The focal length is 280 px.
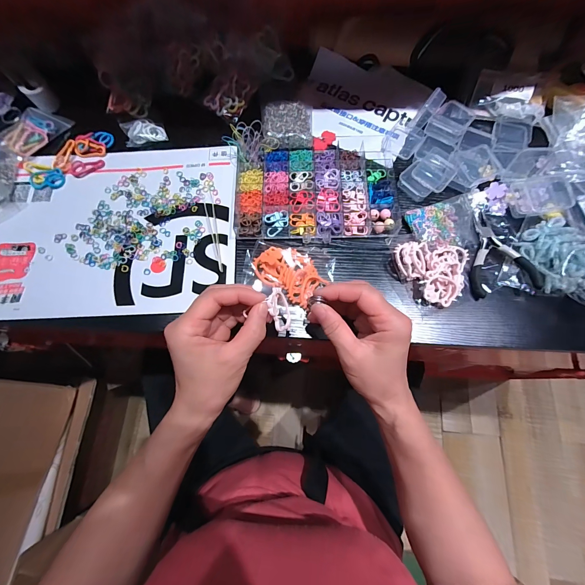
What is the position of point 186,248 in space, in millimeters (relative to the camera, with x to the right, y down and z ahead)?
(-136, -56, 364)

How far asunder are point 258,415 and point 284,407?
3.81 inches

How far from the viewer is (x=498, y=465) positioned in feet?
3.023

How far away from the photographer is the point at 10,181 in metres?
0.387

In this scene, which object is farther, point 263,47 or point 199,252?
point 263,47

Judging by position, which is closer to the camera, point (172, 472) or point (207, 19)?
point (172, 472)

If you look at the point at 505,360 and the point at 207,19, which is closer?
the point at 207,19

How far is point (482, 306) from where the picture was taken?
0.340 metres

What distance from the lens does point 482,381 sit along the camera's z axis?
3.280ft

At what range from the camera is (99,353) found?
744 millimetres

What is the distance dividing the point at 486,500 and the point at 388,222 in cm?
105.7

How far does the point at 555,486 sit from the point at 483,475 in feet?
0.645

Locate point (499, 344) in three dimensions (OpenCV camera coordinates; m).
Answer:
(0.236, 0.059, 0.325)

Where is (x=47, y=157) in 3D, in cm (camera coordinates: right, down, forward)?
(-35.3, -19.5, 41.0)

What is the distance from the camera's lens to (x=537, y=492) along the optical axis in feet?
2.886

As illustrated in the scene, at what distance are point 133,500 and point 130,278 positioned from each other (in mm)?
234

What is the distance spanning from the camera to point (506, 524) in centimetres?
87.8

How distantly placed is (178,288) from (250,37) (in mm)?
373

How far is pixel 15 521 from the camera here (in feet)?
2.094

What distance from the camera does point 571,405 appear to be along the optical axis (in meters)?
0.948

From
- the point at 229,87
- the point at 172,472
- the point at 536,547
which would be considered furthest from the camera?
the point at 536,547

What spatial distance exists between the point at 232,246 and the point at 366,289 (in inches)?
7.27

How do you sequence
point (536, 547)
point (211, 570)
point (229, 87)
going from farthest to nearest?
point (536, 547) > point (229, 87) > point (211, 570)
